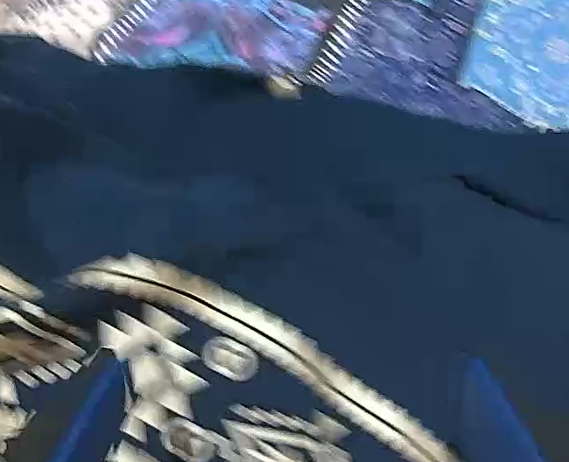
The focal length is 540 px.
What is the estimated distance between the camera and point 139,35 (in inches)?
18.16

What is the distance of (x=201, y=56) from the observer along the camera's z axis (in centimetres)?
44.3

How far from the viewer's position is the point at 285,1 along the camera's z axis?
19.03 inches

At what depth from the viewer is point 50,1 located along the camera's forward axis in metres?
0.467

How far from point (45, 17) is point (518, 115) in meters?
0.458

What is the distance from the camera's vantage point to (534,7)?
0.480m

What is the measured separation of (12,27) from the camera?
17.94 inches

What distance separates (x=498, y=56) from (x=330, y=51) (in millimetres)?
167

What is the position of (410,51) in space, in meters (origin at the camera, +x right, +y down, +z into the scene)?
(0.114, -0.164, 0.465)

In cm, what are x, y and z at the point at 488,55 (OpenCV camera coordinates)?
(19.6, -16.9, 47.7)

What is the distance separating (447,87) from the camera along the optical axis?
0.457m

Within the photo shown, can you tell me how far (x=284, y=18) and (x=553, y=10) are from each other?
0.930 ft

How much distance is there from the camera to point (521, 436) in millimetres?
78

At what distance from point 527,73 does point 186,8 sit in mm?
333

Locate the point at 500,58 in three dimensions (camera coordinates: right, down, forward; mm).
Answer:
(209, -168, 477)

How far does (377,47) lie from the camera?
1.531 ft
